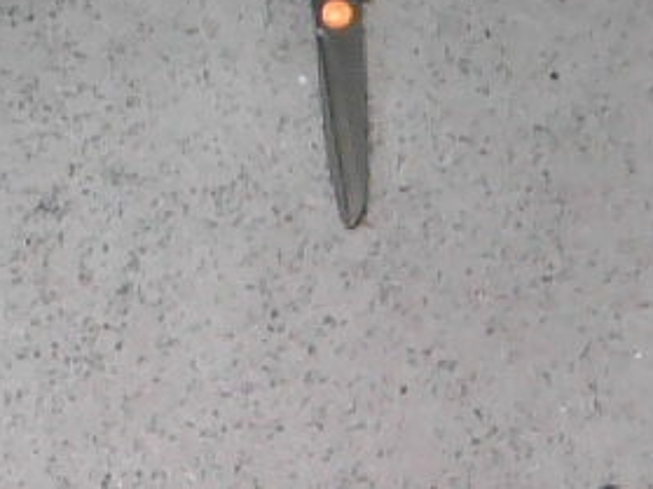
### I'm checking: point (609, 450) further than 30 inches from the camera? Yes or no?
no

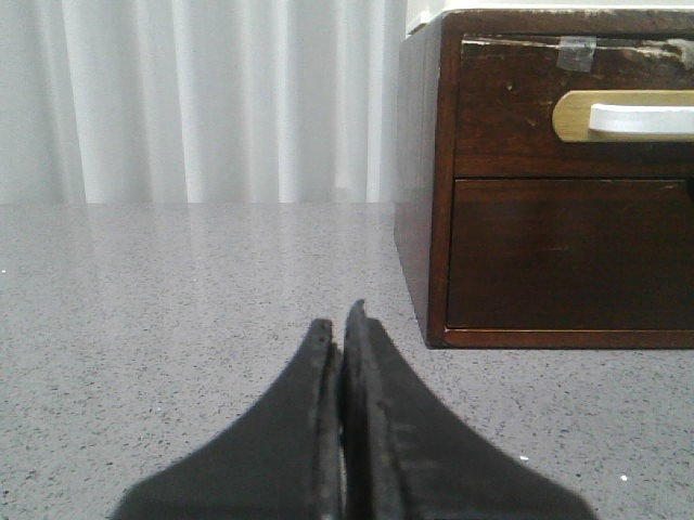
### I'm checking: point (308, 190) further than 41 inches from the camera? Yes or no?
no

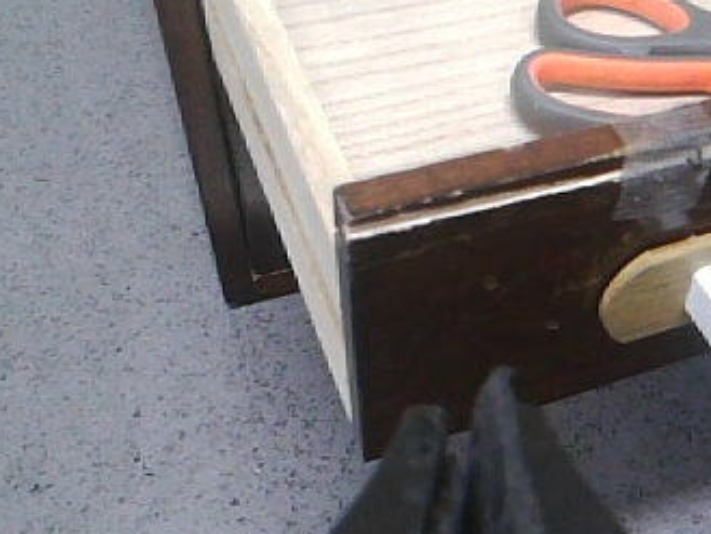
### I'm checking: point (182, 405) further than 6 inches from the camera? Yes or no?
yes

